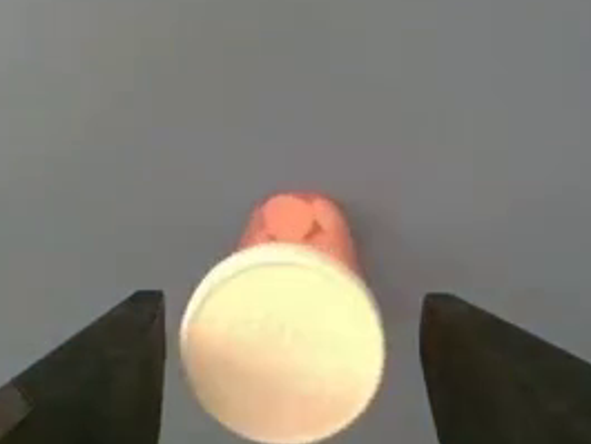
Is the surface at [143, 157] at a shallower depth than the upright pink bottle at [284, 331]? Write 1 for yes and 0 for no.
0
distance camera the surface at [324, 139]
14.3 cm.
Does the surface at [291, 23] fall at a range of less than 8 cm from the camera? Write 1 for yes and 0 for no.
0
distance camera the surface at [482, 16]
13.7 cm.
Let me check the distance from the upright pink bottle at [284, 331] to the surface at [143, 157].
6.9 cm.
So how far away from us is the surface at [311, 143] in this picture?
14.3 cm.
